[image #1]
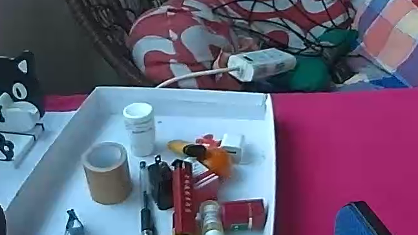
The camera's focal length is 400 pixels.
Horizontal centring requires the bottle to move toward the right.
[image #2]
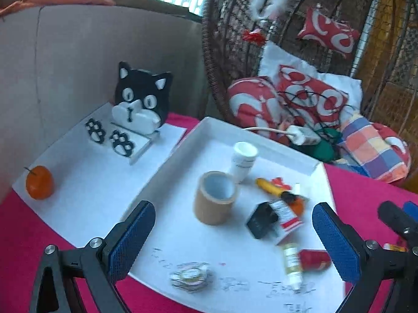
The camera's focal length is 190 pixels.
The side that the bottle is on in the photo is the right.
